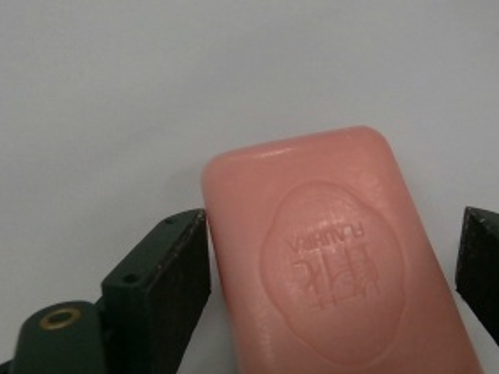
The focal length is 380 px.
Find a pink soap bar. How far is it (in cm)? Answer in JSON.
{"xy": [355, 351], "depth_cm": 8.3}
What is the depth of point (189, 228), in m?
0.089
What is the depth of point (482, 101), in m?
0.143
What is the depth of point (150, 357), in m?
0.065
